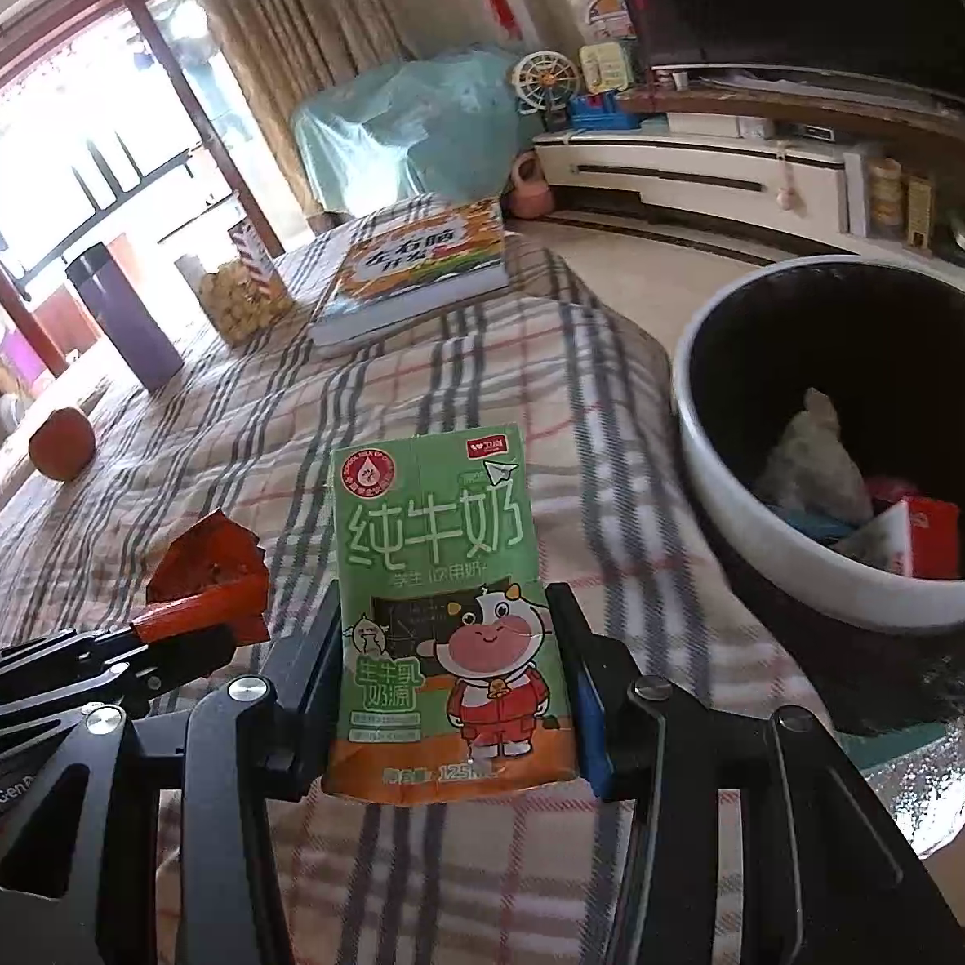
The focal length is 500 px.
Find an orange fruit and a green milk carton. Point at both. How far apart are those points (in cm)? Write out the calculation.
Orange fruit: pixel (63, 442), depth ≈ 46.9 cm
Green milk carton: pixel (442, 598), depth ≈ 9.7 cm
Difference in the image plane ≈ 45.4 cm
Depth difference = 46.9 - 9.7 = 37.2 cm
Distance = √(difference in the image plane² + depth difference²) = √(45.4² + 37.2²) = 58.7 cm
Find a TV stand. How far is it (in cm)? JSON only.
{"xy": [719, 157], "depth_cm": 101.7}
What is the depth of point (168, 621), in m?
0.148
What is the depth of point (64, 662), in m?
0.150
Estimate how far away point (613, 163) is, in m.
1.363
